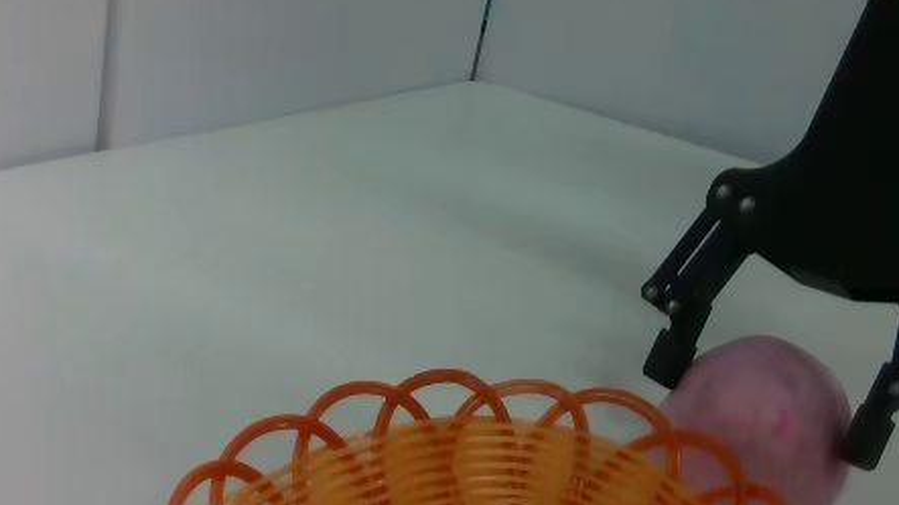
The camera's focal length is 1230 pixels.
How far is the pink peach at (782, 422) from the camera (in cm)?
37.4
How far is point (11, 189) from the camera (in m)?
0.533
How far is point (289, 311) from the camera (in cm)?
47.6
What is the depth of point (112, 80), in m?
0.584
